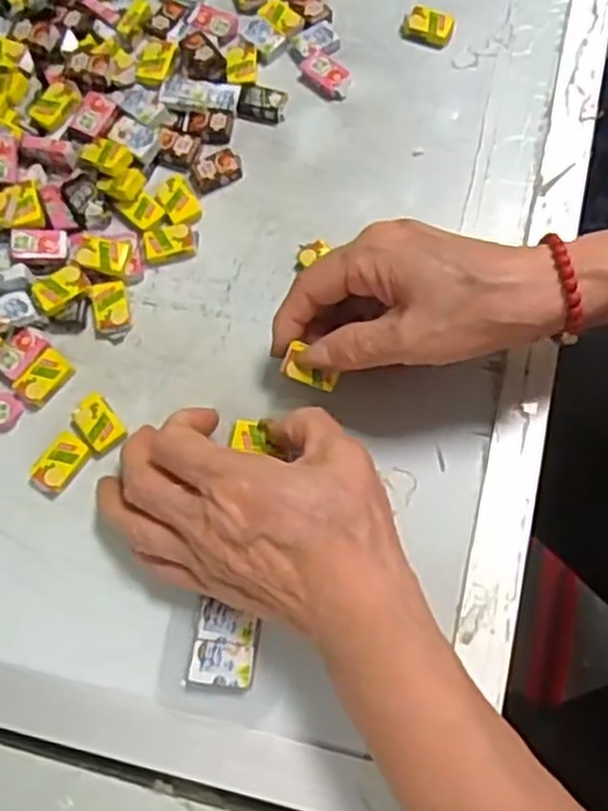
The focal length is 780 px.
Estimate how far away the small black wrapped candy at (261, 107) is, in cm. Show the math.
Edges: (238, 99), (284, 108)
Actual size ≈ 2.6 cm
Size in the image = √((284 - 238)² + (108 - 99)²) = 47 px
Distance = focal length × actual size / size in the image = 780 × 2.6 / 47 = 43.1 cm
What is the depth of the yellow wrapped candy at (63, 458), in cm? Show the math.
Edges: (81, 438), (38, 490)
Actual size ≈ 3.2 cm
Size in the image = √((81 - 38)² + (490 - 438)²) = 67 px
Distance = focal length × actual size / size in the image = 780 × 3.2 / 67 = 37.3 cm
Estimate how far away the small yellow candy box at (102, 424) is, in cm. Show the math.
Edges: (80, 401), (117, 446)
Actual size ≈ 2.8 cm
Size in the image = √((117 - 80)² + (446 - 401)²) = 58 px
Distance = focal length × actual size / size in the image = 780 × 2.8 / 58 = 37.7 cm
